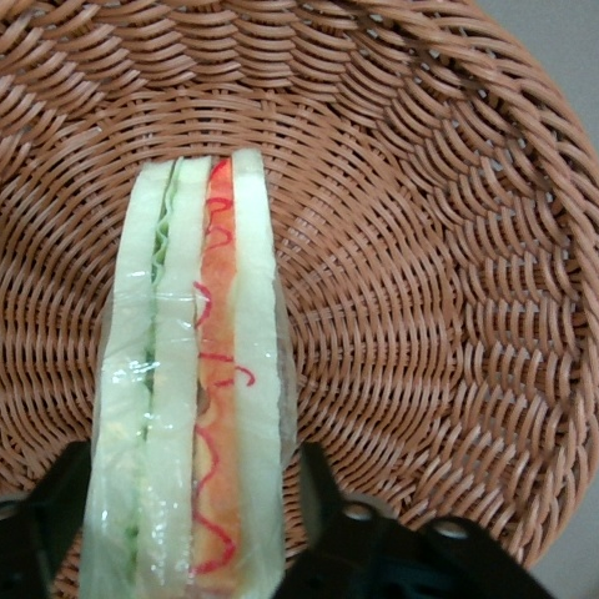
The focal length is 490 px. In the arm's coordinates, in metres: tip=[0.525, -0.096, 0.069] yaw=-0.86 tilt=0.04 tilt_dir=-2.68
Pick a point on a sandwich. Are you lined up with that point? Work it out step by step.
Sandwich: pixel (200, 376)
Spot straight below the gripper: (198, 461)
Offset right in the image: about 0.003 m
Offset up in the image: about 0.039 m
Image right, in the arm's axes = (cos(yaw), sin(yaw)) = (cos(-0.86), sin(-0.86)) = (0.652, -0.758)
Image up, in the arm's axes = (-sin(yaw), cos(yaw)) = (0.758, 0.652)
Move = offset right * image right + offset up * image up = 0.003 * (0.652, -0.758) + 0.039 * (0.758, 0.652) = (0.032, 0.023) m
New position = tip + move = (0.525, -0.096) + (0.032, 0.023) = (0.557, -0.073) m
Length of the move = sqrt(0.032^2 + 0.023^2) = 0.039 m
Lined up (within 0.02 m)? 0.039 >= 0.02, so no
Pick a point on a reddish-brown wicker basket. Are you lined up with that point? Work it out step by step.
Reddish-brown wicker basket: pixel (431, 250)
Spot straight below the gripper: (198, 461)
Offset right in the image: about 0.096 m
Offset up in the image: about 0.065 m
Image right, in the arm's axes = (cos(yaw), sin(yaw)) = (cos(-0.86), sin(-0.86)) = (0.652, -0.758)
Image up, in the arm's axes = (-sin(yaw), cos(yaw)) = (0.758, 0.652)
Move = offset right * image right + offset up * image up = 0.096 * (0.652, -0.758) + 0.065 * (0.758, 0.652) = (0.112, -0.030) m
New position = tip + move = (0.525, -0.096) + (0.112, -0.030) = (0.637, -0.126) m
Length of the move = sqrt(0.112^2 + (-0.030)^2) = 0.116 m
Lined up (within 0.02 m)? 0.116 >= 0.02, so no
